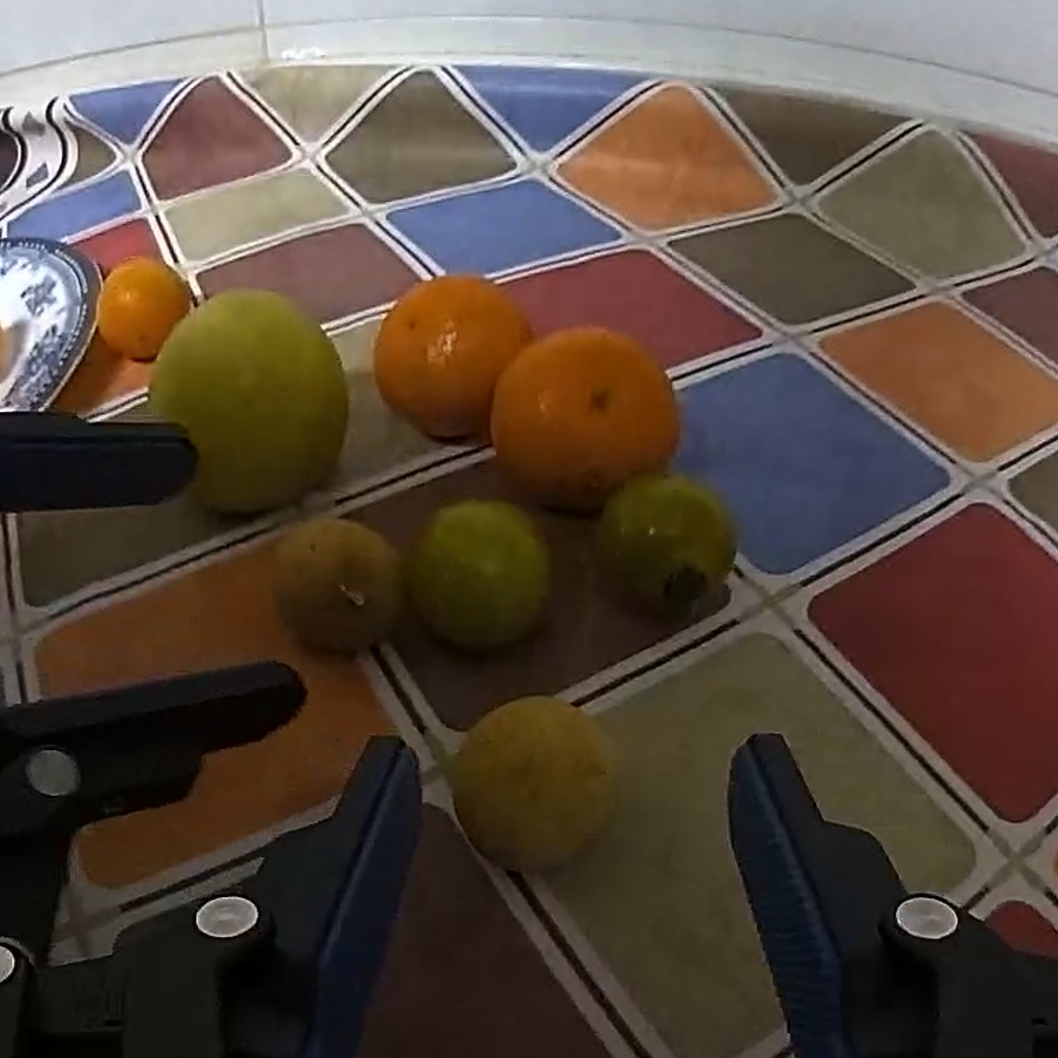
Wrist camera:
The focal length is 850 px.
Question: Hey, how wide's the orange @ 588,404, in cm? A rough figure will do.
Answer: 4

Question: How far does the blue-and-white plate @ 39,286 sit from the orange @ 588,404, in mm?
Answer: 231

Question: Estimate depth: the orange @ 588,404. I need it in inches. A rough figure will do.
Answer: 7

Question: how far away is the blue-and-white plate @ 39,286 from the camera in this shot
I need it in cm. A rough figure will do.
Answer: 26

